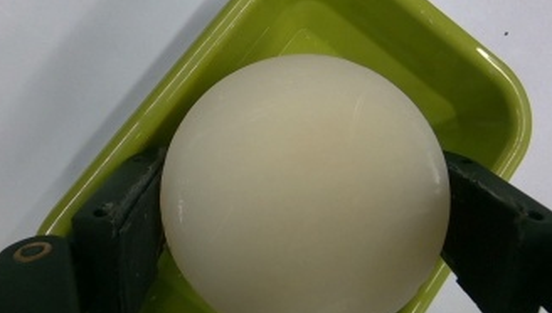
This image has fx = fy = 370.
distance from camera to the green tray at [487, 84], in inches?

around 4.2 in

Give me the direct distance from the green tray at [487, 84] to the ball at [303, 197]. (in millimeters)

around 71 mm

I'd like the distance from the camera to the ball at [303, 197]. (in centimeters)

around 7.4 cm

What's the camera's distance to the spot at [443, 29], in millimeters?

around 104 mm

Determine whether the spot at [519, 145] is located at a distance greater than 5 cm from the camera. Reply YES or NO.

YES

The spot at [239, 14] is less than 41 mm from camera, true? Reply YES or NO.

NO

